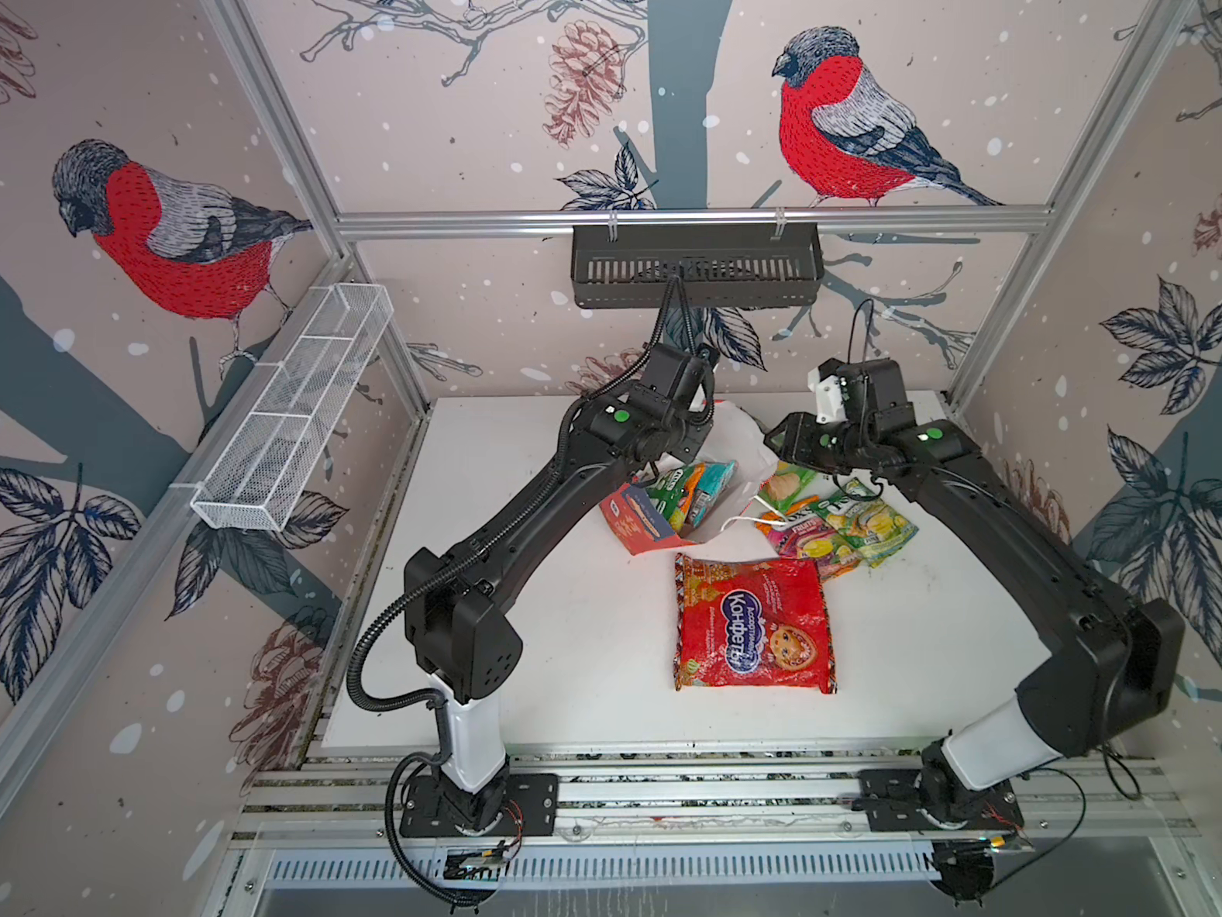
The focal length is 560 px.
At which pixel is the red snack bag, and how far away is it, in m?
(758, 622), 0.853 m
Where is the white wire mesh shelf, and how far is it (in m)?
(256, 477), 0.718 m
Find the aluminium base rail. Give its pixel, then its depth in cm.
(617, 800), 76.3 cm
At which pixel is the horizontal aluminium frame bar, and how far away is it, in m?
(346, 222), 0.943 m
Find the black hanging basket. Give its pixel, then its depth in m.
(606, 270), 0.954 m
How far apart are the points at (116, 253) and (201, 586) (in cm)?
39.1
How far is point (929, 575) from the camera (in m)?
0.971
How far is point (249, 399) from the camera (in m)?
0.738
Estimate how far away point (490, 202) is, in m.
0.935
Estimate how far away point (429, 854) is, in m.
0.721
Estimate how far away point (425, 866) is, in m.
0.713
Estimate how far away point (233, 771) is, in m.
0.741
